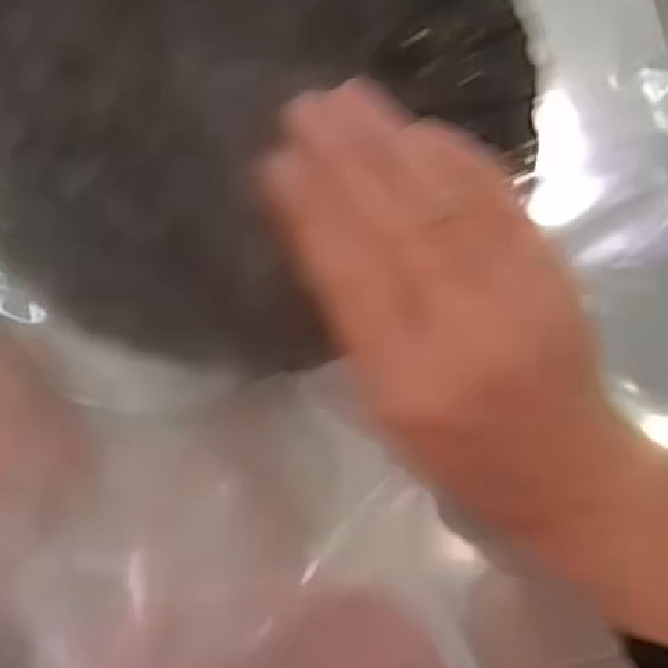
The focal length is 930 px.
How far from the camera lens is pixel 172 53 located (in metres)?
0.271

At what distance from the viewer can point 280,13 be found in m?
0.285

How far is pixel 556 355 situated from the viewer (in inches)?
11.27

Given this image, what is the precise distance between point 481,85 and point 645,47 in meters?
0.190

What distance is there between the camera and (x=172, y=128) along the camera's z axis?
0.267 m

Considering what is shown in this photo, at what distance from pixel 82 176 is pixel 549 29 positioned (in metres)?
0.291

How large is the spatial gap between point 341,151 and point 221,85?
0.042m

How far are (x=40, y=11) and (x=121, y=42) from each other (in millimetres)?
25

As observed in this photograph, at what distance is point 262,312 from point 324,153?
5.0cm

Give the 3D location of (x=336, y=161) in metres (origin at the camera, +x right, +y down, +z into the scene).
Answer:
(0.000, -0.050, 0.269)

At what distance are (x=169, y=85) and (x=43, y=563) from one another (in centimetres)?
29.7

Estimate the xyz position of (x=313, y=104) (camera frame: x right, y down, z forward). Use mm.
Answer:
(-7, -69, 274)

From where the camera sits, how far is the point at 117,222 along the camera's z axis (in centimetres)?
25.9

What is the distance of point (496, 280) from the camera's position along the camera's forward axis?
27.7 centimetres

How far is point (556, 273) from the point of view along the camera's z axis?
290 millimetres

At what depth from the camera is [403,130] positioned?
27.9 centimetres

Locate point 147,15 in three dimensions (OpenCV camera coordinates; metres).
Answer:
(-0.057, -0.097, 0.271)

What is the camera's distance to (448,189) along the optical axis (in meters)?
0.277
